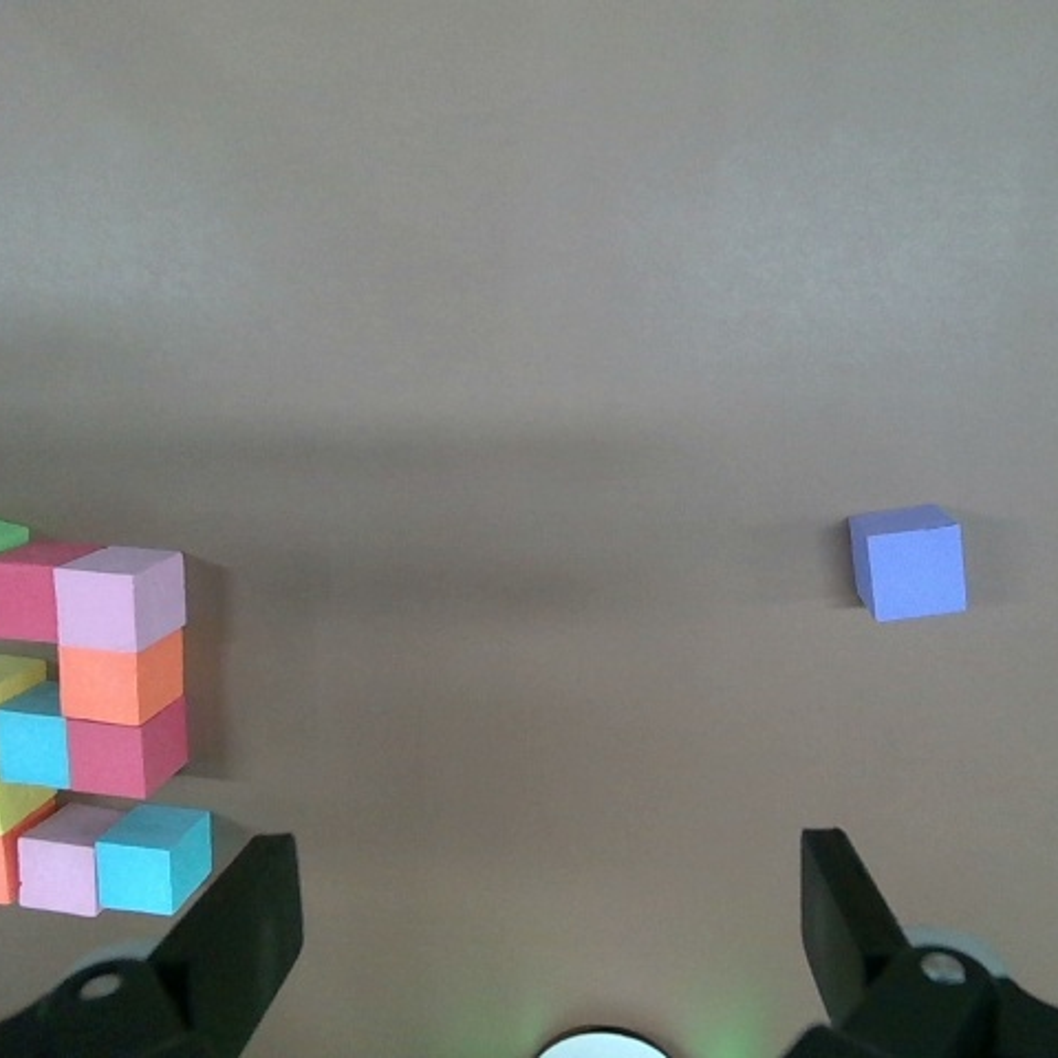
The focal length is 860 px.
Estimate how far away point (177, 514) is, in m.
0.651
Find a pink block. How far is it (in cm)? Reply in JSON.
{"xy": [115, 761], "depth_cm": 63.7}
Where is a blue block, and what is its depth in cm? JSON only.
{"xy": [909, 567], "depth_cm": 54.8}
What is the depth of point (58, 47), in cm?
58.3
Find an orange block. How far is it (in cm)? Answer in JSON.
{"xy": [106, 684], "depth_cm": 62.0}
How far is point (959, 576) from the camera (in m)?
0.547
